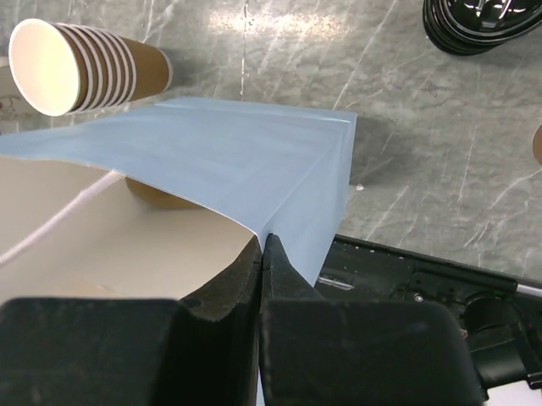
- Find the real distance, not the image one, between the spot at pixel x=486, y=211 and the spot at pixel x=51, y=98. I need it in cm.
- 49.1 cm.
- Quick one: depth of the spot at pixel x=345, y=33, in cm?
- 37.5 cm.
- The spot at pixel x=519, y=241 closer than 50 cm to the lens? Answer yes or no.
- Yes.
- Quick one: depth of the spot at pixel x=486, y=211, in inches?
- 15.2 in.
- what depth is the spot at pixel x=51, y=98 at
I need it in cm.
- 33.6 cm.
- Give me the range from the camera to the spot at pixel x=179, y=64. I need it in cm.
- 45.7 cm.
